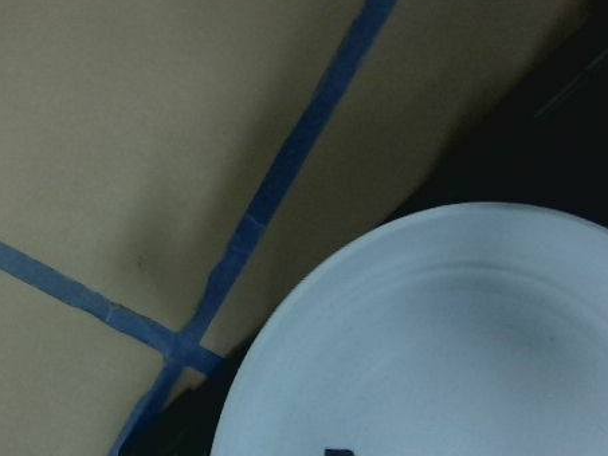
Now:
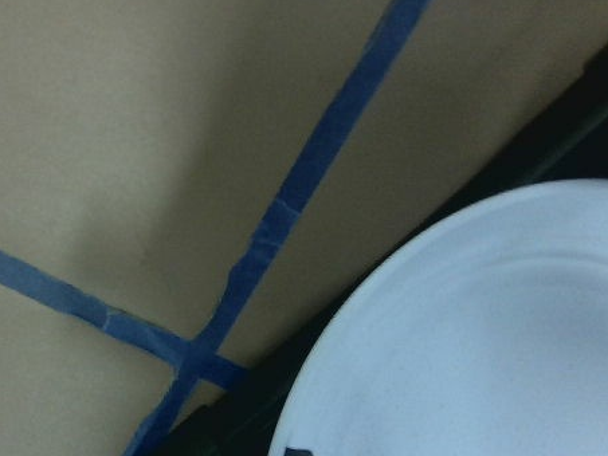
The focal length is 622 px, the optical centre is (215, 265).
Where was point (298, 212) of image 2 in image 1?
[264, 226]
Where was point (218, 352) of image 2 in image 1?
[200, 343]
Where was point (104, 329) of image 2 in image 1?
[106, 321]
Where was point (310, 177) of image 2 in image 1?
[273, 197]
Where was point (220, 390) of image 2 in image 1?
[202, 376]
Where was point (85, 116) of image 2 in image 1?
[94, 148]
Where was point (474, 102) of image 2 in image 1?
[404, 137]
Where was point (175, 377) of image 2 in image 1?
[164, 364]
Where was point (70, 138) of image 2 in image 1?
[82, 166]
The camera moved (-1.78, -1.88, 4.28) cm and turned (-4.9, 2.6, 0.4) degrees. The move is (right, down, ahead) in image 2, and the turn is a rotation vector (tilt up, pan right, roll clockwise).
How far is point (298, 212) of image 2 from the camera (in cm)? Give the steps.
In image 1: (264, 226)
Lens distortion: small
With the camera's turn undone = (264, 226) rotated by (4.9, -2.6, -0.4) degrees = (236, 172)
Shift in x = 236 - 298 = -62 px
Pixels from centre = 236 - 215 = 21 px
Depth = (focal length * move right - pixels from centre * move ahead) / shift = (622 * (-1.78) - 21 * 4.28) / (-62) = (-1107.16 - 89.88) / (-62) = -1197.04 / (-62) = 19.3 cm
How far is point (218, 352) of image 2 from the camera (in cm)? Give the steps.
In image 1: (200, 343)
Lens distortion: small
With the camera's turn undone = (200, 343) rotated by (4.9, -2.6, -0.4) degrees = (172, 290)
Shift in y = 290 - 352 = -62 px
Pixels from centre = 290 - 265 = 25 px
Depth = (focal length * move down - pixels from centre * move ahead) / shift = (622 * (-1.88) - 25 * 4.28) / (-62) = (-1169.36 - 107) / (-62) = -1276.36 / (-62) = 20.6 cm
